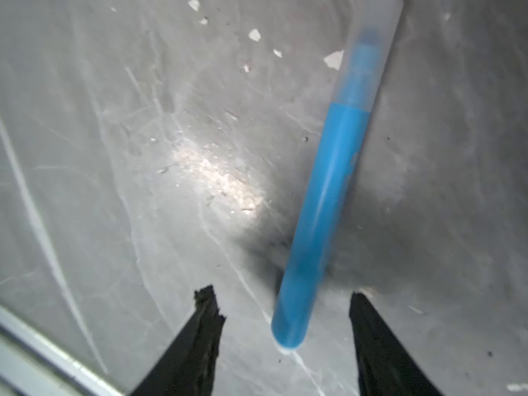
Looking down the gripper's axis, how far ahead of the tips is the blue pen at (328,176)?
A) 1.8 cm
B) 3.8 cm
A
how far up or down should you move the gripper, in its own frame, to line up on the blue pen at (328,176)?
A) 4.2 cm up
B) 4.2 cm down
A
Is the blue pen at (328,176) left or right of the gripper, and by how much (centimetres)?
1.7 cm right
